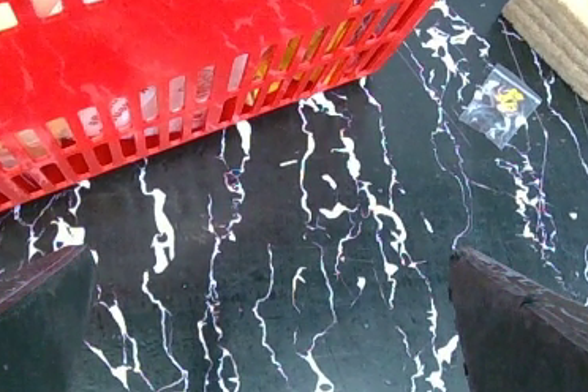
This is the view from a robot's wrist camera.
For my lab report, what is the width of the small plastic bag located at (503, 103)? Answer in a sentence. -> That'd be about 40 millimetres.
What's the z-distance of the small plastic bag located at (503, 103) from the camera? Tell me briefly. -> Looks like 427 millimetres.
